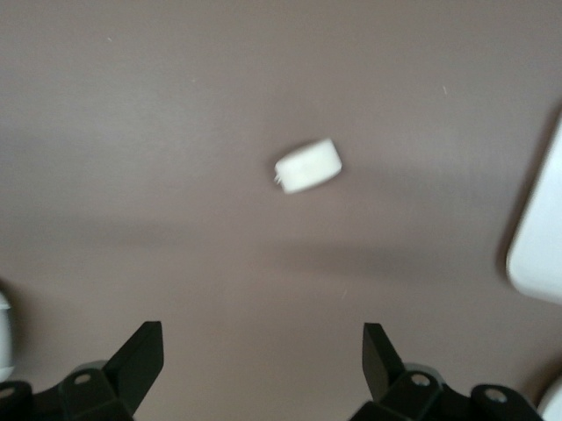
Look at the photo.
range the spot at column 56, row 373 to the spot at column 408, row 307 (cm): 41.6
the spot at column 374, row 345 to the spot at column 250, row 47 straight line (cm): 30.7
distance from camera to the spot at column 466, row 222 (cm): 37.6
